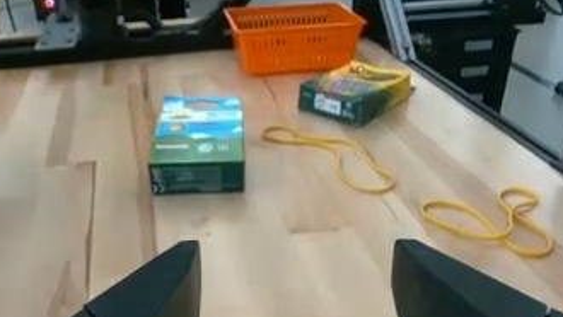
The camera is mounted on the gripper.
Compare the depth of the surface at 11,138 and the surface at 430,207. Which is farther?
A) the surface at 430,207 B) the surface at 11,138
B
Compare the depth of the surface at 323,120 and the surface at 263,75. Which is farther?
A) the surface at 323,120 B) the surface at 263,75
B
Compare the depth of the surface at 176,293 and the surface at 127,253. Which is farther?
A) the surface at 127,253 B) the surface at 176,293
A
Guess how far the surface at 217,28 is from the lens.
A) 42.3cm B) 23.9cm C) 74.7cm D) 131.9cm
C
